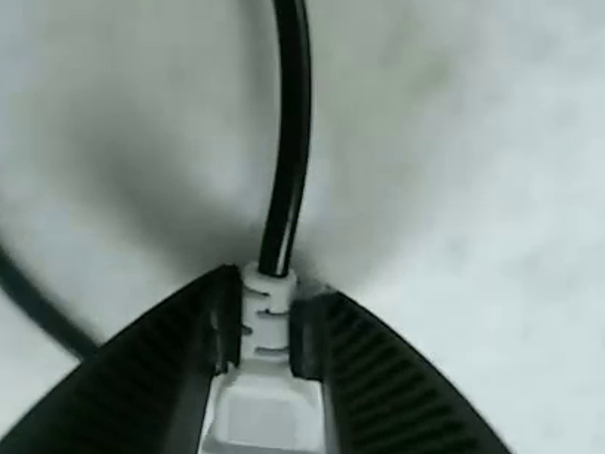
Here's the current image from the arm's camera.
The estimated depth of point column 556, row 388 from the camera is 13.4 cm.
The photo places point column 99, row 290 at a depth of 12.2 cm.
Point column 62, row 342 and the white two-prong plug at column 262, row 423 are 4.0 cm apart.
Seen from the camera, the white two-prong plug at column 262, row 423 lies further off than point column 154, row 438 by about 3.7 cm.
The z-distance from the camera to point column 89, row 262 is 11.9 cm.
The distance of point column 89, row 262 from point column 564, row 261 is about 8.5 cm.
